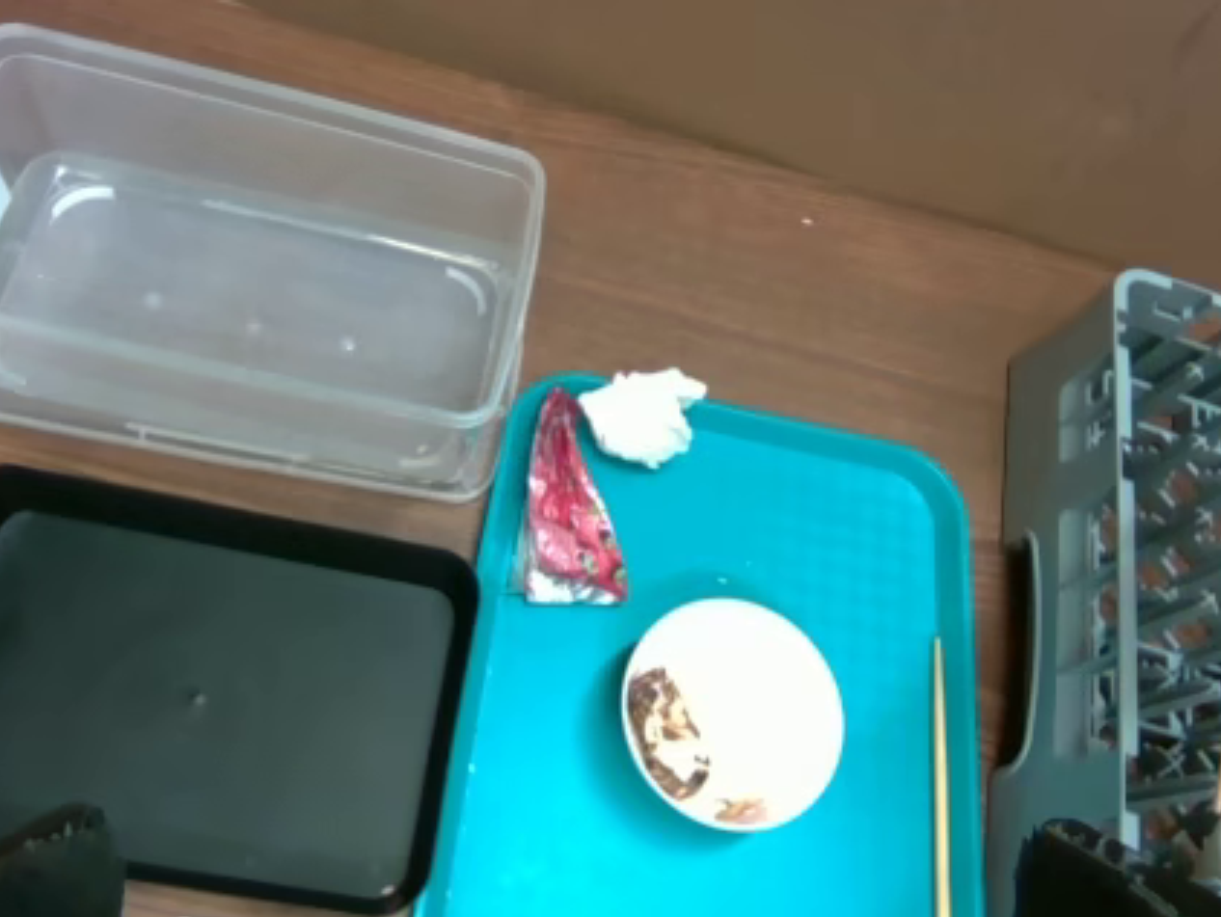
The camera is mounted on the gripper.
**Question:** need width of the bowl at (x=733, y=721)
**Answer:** My estimate is 12.1 centimetres.

